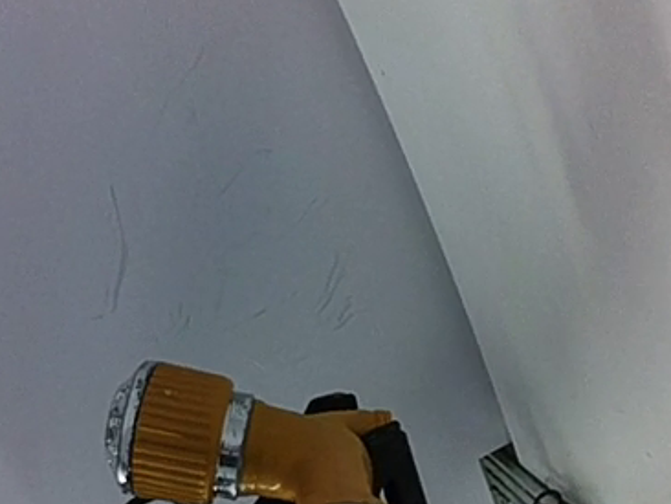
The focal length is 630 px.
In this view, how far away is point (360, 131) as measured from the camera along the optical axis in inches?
22.99

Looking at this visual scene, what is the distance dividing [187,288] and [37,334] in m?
0.15

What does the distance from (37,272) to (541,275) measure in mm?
430

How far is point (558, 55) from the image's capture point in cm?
29.9

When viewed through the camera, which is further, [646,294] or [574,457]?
[574,457]

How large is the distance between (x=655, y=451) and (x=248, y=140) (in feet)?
1.38

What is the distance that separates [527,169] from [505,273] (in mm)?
127

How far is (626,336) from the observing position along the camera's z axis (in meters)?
0.35

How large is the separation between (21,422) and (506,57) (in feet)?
1.72

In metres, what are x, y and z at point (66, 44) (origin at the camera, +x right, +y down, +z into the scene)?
(-0.242, -0.192, 0.521)

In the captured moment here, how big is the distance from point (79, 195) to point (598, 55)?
0.44 m

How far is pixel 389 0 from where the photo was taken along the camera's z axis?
1.494ft

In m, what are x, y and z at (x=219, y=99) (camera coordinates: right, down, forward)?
(-0.105, -0.138, 0.556)

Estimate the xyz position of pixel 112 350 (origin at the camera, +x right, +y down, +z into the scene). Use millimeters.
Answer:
(-207, 89, 556)

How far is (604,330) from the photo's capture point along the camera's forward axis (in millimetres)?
375

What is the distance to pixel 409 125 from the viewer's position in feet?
1.77

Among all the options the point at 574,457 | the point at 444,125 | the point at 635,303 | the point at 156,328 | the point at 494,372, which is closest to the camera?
the point at 635,303

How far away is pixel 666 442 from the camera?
34.8 cm

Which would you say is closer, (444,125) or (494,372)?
(444,125)

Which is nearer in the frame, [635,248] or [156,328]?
[635,248]

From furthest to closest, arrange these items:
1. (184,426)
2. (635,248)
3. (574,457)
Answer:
1. (574,457)
2. (635,248)
3. (184,426)

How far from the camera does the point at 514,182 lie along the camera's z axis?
408 mm

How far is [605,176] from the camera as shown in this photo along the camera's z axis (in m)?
0.31
